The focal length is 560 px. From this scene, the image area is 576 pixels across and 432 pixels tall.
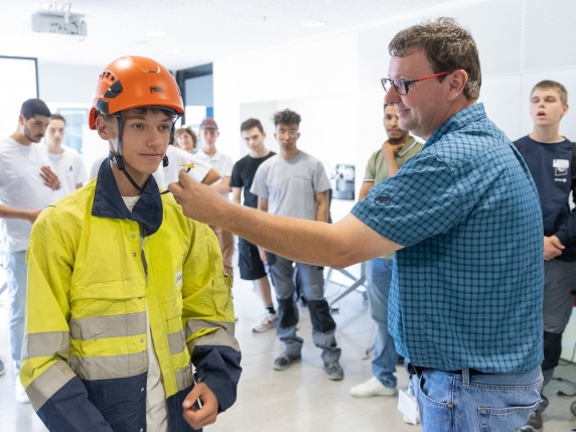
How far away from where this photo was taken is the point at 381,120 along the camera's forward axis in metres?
5.64

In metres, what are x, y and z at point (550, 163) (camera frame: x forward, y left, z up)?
(3.26, -1.52, 0.30)

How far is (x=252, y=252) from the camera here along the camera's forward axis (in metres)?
4.66

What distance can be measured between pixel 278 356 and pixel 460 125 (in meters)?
3.00

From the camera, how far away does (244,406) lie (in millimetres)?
3401

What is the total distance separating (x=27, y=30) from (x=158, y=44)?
250 cm

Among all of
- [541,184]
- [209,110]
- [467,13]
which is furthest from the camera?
[209,110]

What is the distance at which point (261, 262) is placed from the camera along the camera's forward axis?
15.5ft

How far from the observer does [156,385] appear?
1.49 m

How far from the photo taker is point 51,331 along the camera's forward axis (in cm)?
132

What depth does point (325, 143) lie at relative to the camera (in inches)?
292

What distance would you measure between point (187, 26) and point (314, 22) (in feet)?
4.95

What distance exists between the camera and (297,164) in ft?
13.2

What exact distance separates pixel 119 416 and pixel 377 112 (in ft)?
15.6

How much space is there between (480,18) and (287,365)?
10.5 feet

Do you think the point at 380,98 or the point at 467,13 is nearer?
the point at 467,13

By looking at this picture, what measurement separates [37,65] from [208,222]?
372 inches

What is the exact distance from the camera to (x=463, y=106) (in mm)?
1471

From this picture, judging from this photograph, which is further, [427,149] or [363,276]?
[363,276]

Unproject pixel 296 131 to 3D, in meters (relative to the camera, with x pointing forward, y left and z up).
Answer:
(4.05, -0.06, 0.61)

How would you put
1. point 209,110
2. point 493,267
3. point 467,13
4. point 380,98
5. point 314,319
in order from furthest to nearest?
point 209,110, point 380,98, point 467,13, point 314,319, point 493,267

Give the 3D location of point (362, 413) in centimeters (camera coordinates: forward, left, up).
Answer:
(333, -44, -118)
